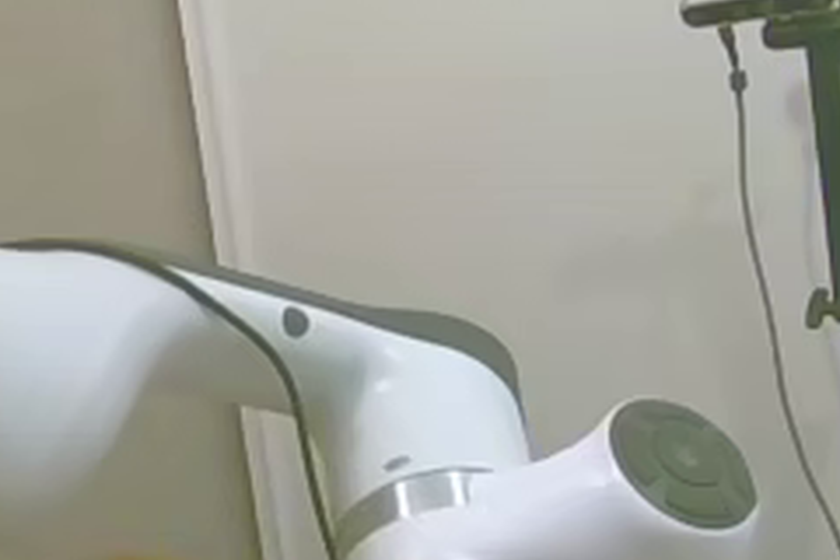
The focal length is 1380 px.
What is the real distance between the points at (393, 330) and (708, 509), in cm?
16.4
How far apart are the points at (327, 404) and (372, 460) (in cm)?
4.4
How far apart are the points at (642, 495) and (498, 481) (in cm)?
5.9
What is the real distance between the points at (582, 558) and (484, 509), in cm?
4.4
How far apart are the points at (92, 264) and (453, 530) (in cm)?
17.9
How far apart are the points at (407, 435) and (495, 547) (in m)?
0.07
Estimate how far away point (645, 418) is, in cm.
57.0
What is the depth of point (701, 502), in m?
0.55
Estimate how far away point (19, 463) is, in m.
0.45
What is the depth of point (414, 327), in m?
0.63
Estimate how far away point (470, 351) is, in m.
0.64
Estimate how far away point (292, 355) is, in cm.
60.0
